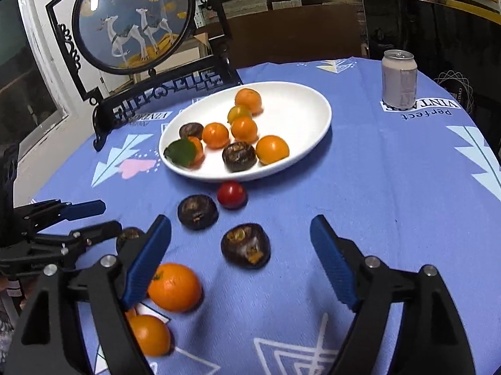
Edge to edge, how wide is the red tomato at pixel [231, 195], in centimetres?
About 3.1 centimetres

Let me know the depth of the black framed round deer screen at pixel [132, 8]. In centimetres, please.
About 36.5 centimetres

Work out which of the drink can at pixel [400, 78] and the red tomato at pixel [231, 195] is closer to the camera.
The red tomato

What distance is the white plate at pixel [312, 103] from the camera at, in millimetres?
About 323 millimetres

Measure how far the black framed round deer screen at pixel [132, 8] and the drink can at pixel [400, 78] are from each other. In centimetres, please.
About 54.1 centimetres

